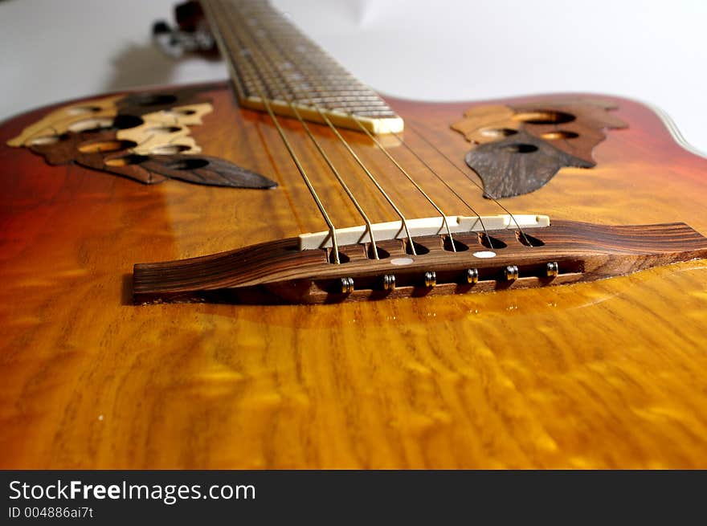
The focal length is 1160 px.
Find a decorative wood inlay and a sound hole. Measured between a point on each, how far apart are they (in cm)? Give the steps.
Decorative wood inlay: pixel (135, 139), depth: about 69.8 cm
Sound hole: pixel (545, 117), depth: about 74.7 cm
Difference across the image: about 25.6 cm
Depth difference = 74.7 - 69.8 = 4.9 cm
Distance = sqrt(difference across the image^2 + depth difference^2) = sqrt(25.6^2 + 4.9^2) = 26.1 cm
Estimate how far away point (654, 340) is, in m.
0.476
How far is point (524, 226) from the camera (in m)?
0.537
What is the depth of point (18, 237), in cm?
56.5
